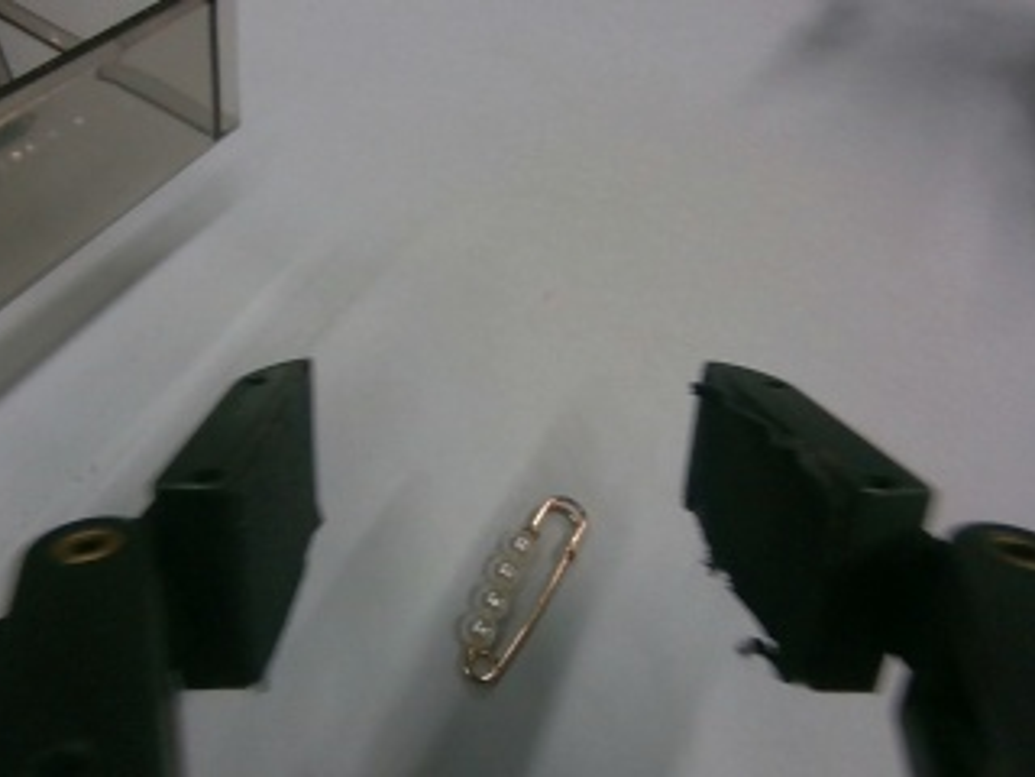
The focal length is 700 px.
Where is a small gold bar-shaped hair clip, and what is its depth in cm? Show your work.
Position in the image: (493, 639)
Edges: (485, 569), (547, 604)
Apparent size = sqrt((547 - 485)**2 + (604 - 569)**2) = 71 px
Physical size ~ 1.2 cm
Depth = focal length * physical size / apparent size = 700 * 1.2 / 71 = 11.8 cm
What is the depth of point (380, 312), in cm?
15.7
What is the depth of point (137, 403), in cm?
13.5
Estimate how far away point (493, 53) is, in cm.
22.4
